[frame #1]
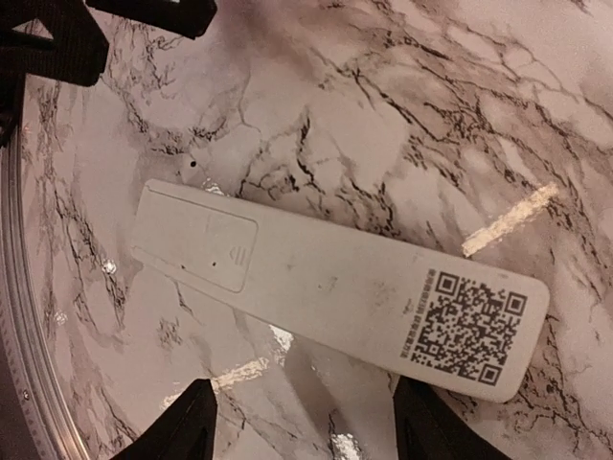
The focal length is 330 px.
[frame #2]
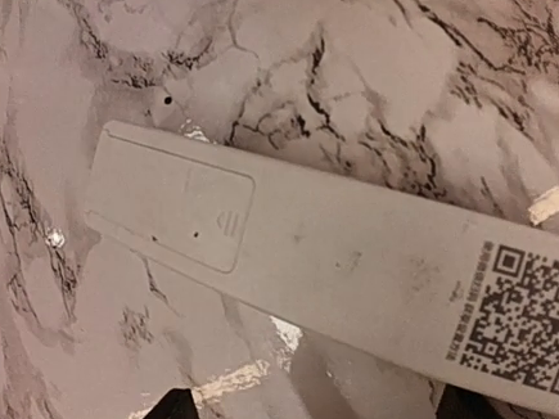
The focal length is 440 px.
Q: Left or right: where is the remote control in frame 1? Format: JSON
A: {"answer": "right"}
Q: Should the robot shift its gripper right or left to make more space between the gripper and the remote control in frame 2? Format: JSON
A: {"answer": "left"}
